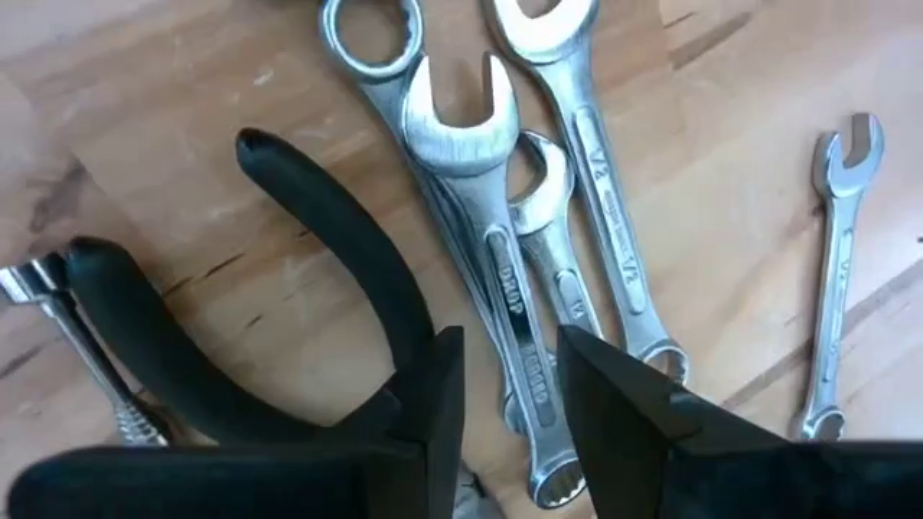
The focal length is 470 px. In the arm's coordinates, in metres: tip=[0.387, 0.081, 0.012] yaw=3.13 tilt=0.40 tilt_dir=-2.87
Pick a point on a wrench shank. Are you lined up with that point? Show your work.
Wrench shank: at (522, 362)
Where the gripper would land: (492, 329)
Gap right in the picture ~ 0.009 m
Gap up in the picture ~ -0.010 m
Picture right, in the arm's axes = (cos(yaw), sin(yaw)) = (cos(3.13), sin(3.13)) = (-1.000, 0.012)
Picture up, in the arm's axes = (-sin(yaw), cos(yaw)) = (-0.012, -1.000)
Move = gap right * picture right + gap up * picture up = 0.009 * (-1.000, 0.012) + (-0.010) * (-0.012, -1.000) = (-0.009, 0.010) m
Target = tip + move = (0.387, 0.081) + (-0.009, 0.010) = (0.378, 0.091) m
Distance to move = sqrt((-0.009)**2 + 0.010**2) = 0.013 m
Lined up (within 0.02 m)? 0.013 < 0.02, so yes
